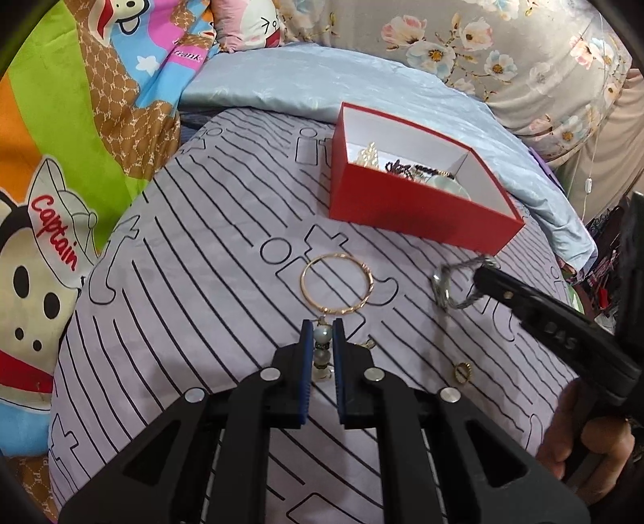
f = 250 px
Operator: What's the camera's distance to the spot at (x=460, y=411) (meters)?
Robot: 0.056 meters.
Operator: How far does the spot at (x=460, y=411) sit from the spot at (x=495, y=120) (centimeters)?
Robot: 133.4 centimeters.
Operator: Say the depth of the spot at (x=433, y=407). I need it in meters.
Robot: 0.064 meters.
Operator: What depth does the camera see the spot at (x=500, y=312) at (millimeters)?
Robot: 217 millimeters.
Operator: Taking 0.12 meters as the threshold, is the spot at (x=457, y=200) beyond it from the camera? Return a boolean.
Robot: True
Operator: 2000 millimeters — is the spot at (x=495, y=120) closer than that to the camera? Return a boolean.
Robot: True
